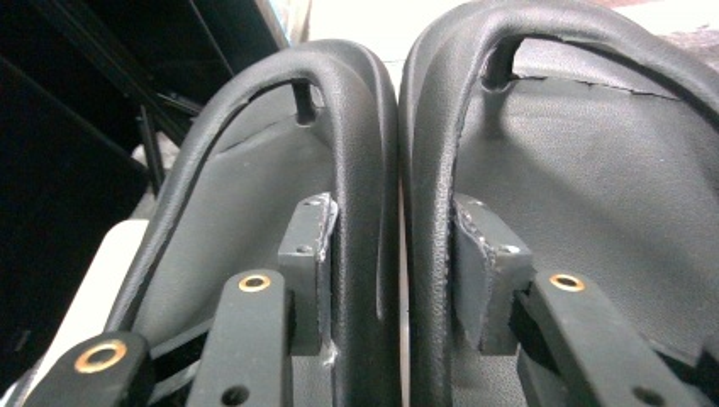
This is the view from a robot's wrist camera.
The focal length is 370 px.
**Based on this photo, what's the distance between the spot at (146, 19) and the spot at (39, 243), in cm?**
52.7 cm.

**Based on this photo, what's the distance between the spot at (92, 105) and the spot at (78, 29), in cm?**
23.0 cm.

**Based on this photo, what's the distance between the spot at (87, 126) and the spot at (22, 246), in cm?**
29.3 cm.

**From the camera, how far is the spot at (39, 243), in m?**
0.780 m.

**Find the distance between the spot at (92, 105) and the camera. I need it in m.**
0.897 m.

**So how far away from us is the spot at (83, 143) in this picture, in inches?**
33.4 in.

